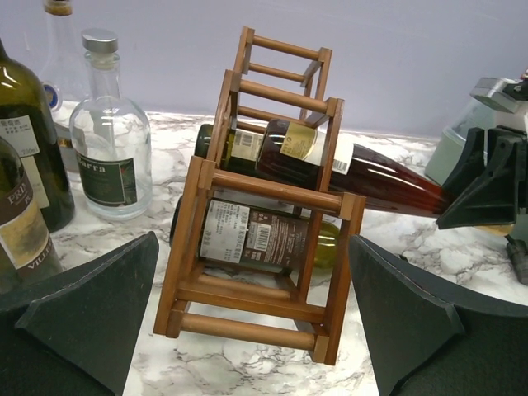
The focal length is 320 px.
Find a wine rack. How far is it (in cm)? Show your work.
Location: (316, 336)
Edge pixels: (186, 178), (362, 210)
Size in the image = √((362 − 186)² + (210 − 178)²) = 179 px
Real size ≈ 12.8 cm
Distance = focal length × real size / size in the image = 320 × 12.8 / 179 = 22.9 cm
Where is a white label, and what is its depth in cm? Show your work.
Location: (226, 222)
Edge pixels: (218, 260), (230, 203)
Size in the image = √((230 − 218)² + (260 − 203)²) = 58 px
Real size ≈ 6.7 cm
Distance = focal length × real size / size in the image = 320 × 6.7 / 58 = 37.0 cm
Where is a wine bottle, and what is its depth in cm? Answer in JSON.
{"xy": [28, 256], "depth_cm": 29.6}
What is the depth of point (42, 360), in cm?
7.4
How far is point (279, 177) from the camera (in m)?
0.37
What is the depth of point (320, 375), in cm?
37.6
